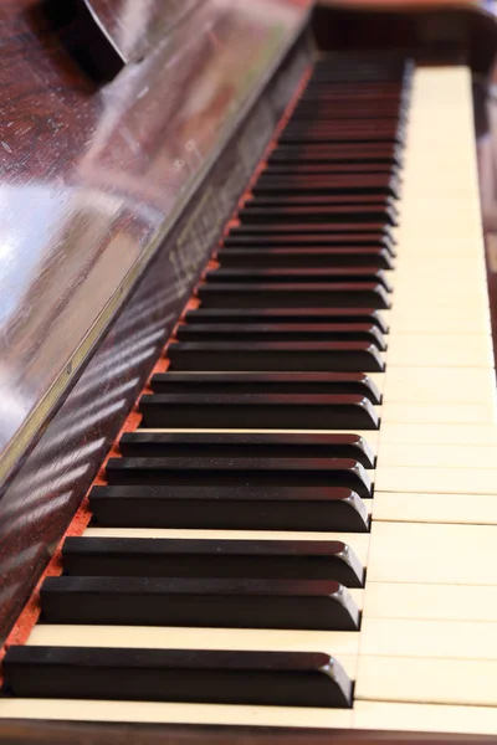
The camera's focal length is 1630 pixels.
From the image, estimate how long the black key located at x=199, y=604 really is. ~4.0 in
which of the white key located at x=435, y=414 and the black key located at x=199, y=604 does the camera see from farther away The white key
